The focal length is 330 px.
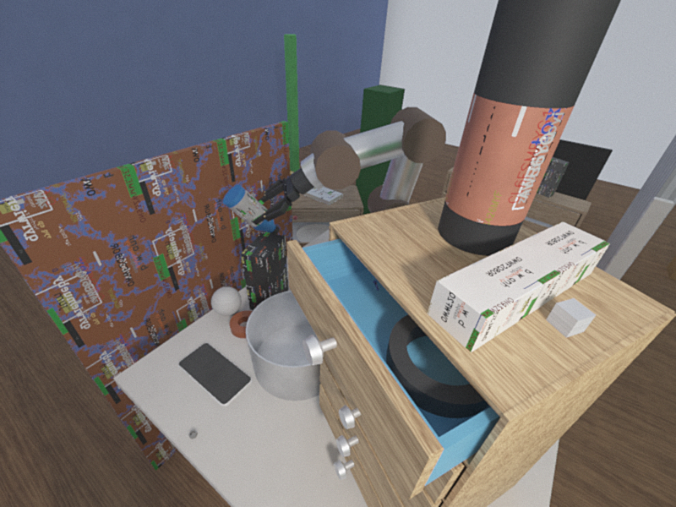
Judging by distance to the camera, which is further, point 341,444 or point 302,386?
point 302,386

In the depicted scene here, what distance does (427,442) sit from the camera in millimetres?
210

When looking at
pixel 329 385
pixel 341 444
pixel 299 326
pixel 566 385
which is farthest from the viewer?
pixel 299 326

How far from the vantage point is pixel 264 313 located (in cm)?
72.2

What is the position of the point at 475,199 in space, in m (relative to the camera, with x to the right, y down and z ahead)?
(0.141, -0.055, 0.338)

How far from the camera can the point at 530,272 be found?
0.922ft

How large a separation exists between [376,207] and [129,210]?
0.620 meters

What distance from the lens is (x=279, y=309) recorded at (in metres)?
0.753

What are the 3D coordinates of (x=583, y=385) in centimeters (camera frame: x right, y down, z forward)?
(21.2, 11.4, 28.3)

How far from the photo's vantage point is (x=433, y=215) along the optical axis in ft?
1.438

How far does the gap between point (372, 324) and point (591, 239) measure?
0.789 ft

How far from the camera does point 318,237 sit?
1123 mm

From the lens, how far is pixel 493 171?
315 mm

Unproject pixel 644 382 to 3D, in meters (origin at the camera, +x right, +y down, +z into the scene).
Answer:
(1.563, 0.658, 1.676)

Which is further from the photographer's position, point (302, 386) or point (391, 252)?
point (302, 386)

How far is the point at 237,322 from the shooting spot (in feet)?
2.565

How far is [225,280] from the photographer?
1.176 m

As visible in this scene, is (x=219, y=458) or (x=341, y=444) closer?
(x=341, y=444)

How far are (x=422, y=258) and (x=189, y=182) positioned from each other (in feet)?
2.550

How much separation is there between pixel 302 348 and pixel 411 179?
0.489 metres

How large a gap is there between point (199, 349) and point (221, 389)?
12.1 cm

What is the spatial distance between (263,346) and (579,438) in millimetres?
1522

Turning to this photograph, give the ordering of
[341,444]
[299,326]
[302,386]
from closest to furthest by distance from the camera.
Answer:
[341,444]
[302,386]
[299,326]
